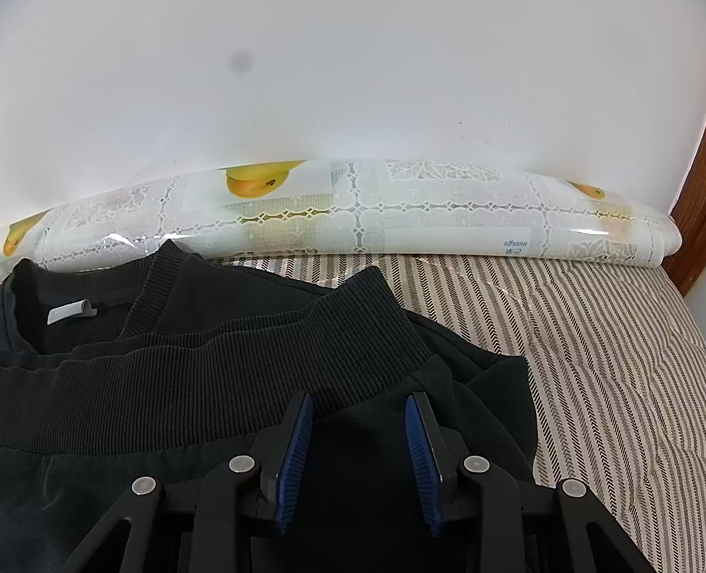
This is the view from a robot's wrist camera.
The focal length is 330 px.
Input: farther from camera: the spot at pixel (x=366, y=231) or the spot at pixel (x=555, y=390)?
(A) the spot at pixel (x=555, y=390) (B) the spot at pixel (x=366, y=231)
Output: (B)
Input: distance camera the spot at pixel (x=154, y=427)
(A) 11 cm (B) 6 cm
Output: (A)
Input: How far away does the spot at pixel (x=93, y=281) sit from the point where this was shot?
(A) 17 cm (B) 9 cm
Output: (A)
